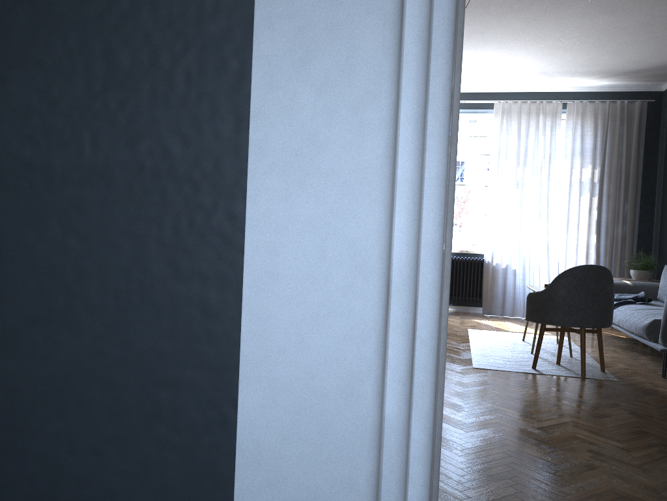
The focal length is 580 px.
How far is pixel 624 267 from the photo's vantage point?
6632 millimetres

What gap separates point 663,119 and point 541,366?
452 cm

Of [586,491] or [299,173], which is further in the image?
[586,491]

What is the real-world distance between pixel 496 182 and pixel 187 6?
751cm

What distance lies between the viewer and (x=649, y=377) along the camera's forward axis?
4.24m

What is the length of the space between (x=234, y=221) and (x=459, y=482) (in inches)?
83.6

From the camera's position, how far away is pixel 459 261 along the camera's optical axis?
771cm

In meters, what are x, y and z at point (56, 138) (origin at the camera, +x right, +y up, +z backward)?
(-0.18, 0.08, -0.37)

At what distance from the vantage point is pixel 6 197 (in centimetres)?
38

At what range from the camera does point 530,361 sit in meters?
4.62

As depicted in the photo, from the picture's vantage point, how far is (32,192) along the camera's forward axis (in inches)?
14.7

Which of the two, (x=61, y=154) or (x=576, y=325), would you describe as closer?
(x=61, y=154)

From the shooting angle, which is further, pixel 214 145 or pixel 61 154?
pixel 61 154

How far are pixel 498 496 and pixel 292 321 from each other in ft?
6.79

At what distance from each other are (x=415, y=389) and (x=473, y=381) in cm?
372

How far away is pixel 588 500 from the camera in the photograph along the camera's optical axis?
2.10m

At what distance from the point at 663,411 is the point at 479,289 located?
14.6 feet

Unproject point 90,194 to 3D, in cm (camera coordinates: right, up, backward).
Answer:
(-15, 4, -36)

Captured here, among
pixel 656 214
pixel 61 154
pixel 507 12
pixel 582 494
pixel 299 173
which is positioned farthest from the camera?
pixel 656 214

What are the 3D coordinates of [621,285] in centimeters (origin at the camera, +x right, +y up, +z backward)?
(306, -27, -615)

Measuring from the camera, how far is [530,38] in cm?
578

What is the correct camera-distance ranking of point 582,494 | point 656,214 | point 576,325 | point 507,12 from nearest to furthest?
1. point 582,494
2. point 576,325
3. point 507,12
4. point 656,214

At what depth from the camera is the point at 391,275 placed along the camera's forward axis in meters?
0.31
